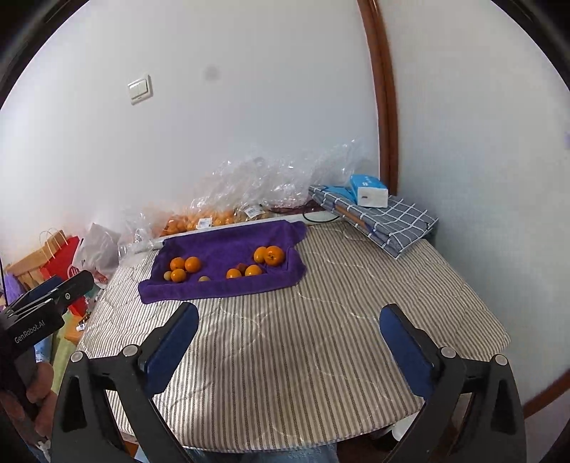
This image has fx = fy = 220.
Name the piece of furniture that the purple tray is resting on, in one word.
Table
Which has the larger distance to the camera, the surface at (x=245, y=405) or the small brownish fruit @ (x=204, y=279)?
The small brownish fruit @ (x=204, y=279), I'd say.
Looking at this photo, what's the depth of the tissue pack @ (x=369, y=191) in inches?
Estimated at 21.8 in.
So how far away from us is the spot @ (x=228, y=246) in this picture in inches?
Estimated at 22.0 in.
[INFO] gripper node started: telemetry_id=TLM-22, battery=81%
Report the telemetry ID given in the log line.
TLM-22
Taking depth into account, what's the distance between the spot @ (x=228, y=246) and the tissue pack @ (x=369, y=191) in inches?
My estimate is 15.8 in.
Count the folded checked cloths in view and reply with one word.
One
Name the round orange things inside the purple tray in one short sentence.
They are small orange fruits.
